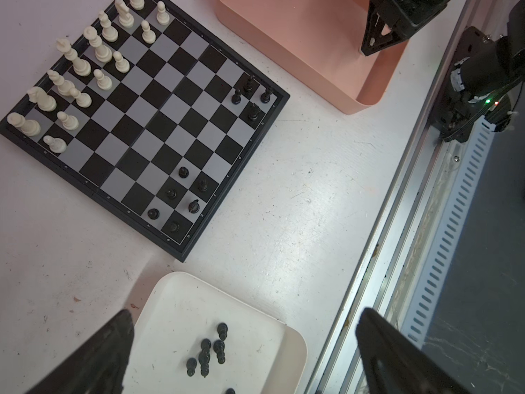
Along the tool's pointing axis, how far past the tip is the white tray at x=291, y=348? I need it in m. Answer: 0.115 meters from the fingertips.
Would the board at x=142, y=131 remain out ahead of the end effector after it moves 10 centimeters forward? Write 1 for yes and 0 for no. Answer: 1
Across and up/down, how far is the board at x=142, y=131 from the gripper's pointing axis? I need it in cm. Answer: It's 11.9 centimeters left and 2.2 centimeters up in the gripper's frame.
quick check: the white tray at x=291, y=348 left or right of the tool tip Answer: Right!
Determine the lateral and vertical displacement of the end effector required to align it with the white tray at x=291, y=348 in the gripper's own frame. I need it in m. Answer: Go 0.061 meters right and 0.202 meters down.
